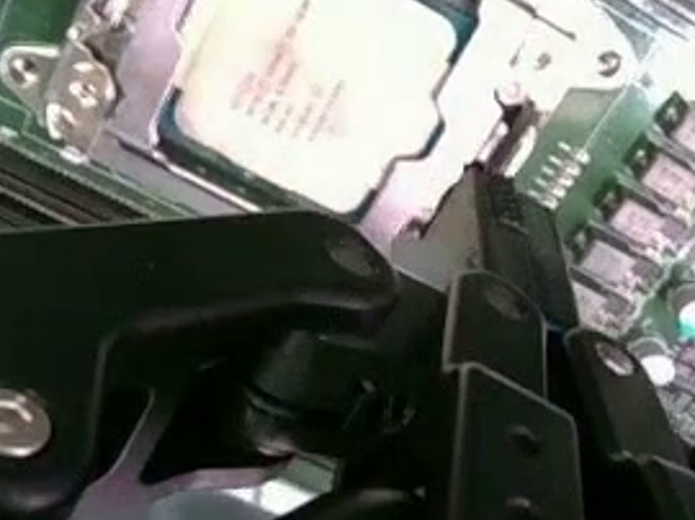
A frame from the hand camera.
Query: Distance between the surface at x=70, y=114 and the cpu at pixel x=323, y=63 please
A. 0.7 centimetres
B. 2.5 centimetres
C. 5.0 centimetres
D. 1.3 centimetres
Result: C
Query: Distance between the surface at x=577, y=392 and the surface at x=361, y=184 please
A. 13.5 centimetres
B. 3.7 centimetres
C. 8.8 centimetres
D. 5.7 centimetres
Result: C
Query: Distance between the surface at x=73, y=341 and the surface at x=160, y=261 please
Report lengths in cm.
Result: 1.7 centimetres
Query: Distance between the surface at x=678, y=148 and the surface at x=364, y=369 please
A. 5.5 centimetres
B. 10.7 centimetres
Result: B
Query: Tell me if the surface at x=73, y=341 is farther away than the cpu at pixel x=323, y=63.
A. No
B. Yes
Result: A
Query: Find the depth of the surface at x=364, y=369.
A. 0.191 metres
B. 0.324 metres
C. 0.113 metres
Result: C
